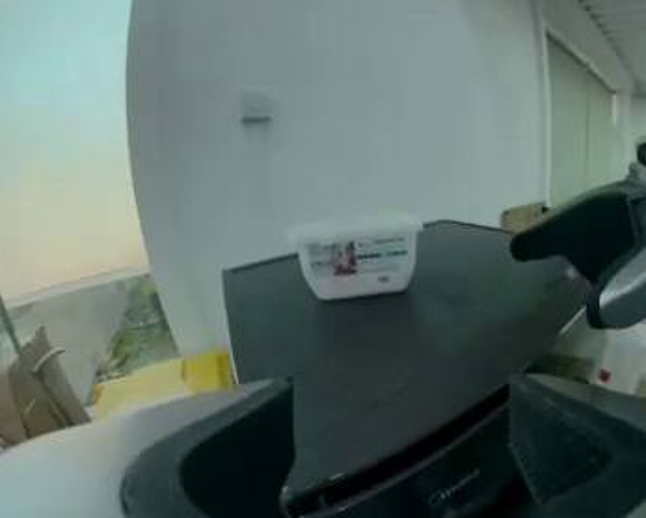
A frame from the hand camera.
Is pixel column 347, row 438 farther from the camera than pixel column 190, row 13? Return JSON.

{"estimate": false}

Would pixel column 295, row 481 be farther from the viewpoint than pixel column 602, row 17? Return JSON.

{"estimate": false}

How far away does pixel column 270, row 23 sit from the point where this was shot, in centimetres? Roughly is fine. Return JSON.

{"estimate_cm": 75}

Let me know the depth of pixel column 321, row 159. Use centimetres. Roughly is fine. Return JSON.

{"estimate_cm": 94}

